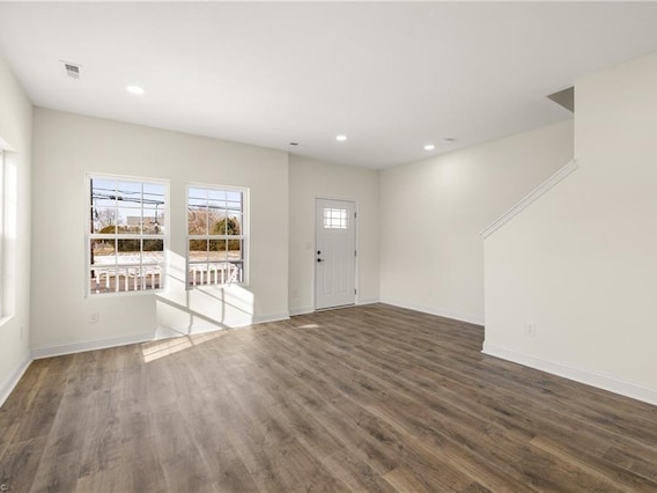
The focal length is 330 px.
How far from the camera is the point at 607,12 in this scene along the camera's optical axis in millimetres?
2118

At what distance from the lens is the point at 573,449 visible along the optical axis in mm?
1985

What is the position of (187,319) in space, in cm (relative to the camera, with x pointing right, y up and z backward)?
(-195, -102, -460)

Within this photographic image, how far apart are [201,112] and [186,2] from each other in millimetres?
1844

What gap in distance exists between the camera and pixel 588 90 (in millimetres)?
2954

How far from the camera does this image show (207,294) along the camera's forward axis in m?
4.74

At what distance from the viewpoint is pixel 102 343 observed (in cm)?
404

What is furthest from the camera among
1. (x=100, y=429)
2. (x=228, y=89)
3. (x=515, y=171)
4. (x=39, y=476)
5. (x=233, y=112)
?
(x=515, y=171)

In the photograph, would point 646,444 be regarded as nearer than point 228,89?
Yes

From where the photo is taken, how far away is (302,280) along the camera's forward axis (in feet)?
19.5

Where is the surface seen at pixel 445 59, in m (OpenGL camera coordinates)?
(0.98, 1.55, -2.69)

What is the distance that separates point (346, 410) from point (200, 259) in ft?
10.5

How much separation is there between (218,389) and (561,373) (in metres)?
3.22

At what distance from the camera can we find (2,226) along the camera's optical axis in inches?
119

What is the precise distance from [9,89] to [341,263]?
16.3ft

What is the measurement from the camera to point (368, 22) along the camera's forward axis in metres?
2.26

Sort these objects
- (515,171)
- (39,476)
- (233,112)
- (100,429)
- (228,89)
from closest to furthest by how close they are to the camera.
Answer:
(39,476), (100,429), (228,89), (233,112), (515,171)

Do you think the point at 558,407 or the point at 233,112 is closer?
the point at 558,407

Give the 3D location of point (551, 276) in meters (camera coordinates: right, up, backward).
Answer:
(2.21, -0.29, -3.18)

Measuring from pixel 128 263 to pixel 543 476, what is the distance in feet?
15.2

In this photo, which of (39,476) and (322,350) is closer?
(39,476)

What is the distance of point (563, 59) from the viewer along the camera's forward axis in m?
2.68

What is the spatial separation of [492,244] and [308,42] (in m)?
2.82
